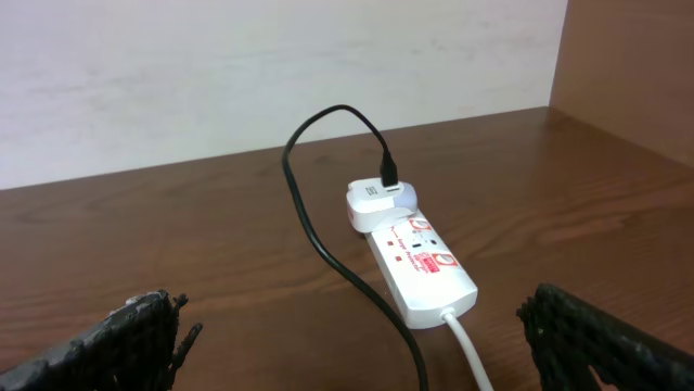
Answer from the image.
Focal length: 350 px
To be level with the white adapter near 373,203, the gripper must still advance 0.23 metres.
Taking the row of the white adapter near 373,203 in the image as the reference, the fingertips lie below it.
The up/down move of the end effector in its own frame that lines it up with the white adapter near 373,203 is 0.08 metres down.
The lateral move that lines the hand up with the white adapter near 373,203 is 0.03 metres to the right.
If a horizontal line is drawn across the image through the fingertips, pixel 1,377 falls below it.
